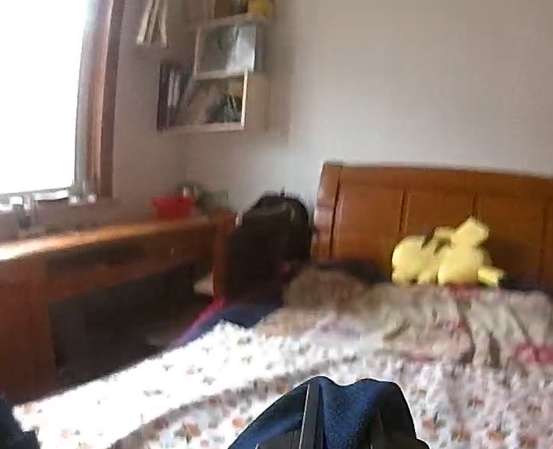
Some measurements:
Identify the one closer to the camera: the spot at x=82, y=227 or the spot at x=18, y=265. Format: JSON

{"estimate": "spot at x=18, y=265"}

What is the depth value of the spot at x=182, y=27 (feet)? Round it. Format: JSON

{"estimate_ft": 8}

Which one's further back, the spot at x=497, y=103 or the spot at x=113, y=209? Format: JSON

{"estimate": "spot at x=113, y=209"}

